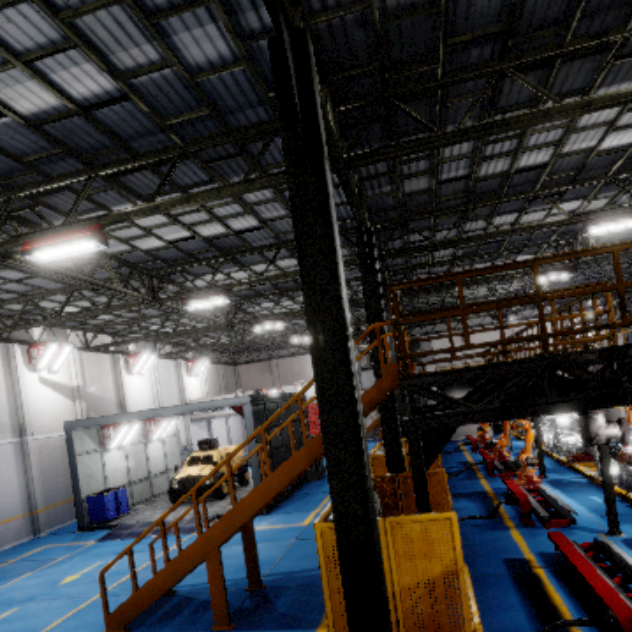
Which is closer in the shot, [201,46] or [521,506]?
[201,46]

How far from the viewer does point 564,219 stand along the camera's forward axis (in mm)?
17114

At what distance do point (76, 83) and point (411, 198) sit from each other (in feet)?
32.0

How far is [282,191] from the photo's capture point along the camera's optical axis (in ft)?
46.8

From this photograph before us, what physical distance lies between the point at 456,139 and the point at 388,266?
14462 mm

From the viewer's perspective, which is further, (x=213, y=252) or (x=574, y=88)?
(x=213, y=252)

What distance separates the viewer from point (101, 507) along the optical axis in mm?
21302

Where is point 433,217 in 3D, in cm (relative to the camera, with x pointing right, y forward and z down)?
(357, 1837, -286)

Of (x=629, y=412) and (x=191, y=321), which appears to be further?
(x=191, y=321)

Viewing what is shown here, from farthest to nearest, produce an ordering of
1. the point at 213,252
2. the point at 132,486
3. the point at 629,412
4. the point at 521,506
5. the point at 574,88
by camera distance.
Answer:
1. the point at 132,486
2. the point at 629,412
3. the point at 213,252
4. the point at 521,506
5. the point at 574,88

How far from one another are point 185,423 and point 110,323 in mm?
12012

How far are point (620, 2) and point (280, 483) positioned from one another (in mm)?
9065

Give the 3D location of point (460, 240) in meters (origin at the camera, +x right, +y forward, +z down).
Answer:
(4.22, 17.58, -2.07)

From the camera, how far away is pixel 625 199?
66.0 ft

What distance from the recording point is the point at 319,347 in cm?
616

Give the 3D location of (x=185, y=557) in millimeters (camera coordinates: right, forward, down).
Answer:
(-2484, 9953, 4584)

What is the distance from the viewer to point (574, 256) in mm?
7966

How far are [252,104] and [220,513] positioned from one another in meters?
15.3

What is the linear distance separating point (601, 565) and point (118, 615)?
9339 mm

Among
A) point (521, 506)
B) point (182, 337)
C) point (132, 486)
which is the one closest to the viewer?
point (521, 506)

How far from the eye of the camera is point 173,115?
1022 centimetres

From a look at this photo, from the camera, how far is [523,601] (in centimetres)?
946

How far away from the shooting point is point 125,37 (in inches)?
321
